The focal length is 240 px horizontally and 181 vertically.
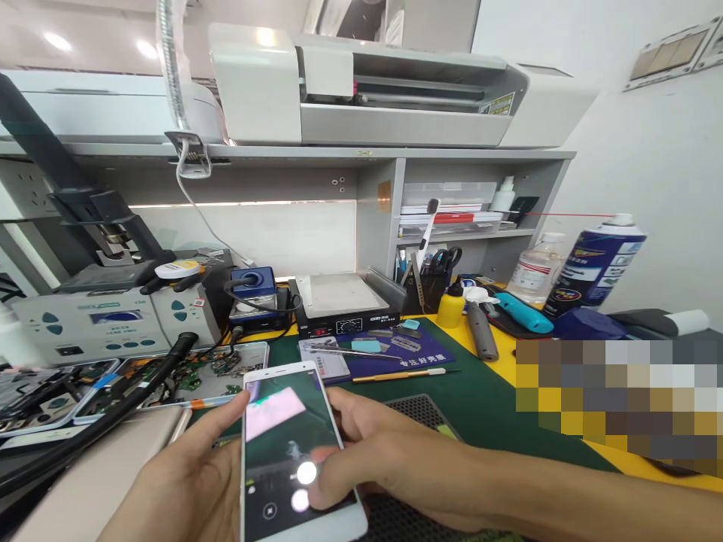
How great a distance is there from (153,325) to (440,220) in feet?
1.53

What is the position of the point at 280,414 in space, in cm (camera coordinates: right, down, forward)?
(-6.4, 15.1, 18.5)

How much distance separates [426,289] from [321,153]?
0.32 metres

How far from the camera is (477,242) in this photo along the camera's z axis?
625mm

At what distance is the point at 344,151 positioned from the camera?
1.073 feet

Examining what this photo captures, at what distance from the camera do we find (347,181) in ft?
1.66

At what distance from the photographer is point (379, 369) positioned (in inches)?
11.96

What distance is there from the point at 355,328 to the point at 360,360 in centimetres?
6.0

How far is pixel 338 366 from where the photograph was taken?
30.2 centimetres

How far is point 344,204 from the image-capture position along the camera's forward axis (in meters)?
0.54

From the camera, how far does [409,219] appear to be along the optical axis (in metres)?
0.41

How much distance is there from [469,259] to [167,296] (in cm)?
63.0

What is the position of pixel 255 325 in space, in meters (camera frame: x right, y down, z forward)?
(-0.167, 0.115, 0.361)

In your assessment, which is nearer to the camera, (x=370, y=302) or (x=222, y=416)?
(x=222, y=416)

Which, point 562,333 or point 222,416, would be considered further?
point 562,333

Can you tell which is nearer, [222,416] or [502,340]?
[222,416]

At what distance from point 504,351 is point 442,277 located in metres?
0.16

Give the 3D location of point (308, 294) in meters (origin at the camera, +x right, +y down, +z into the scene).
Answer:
(-0.094, 0.054, 0.411)

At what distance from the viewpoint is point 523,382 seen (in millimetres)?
312

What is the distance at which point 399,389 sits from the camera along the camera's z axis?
0.919 feet

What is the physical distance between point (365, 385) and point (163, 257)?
0.37 m
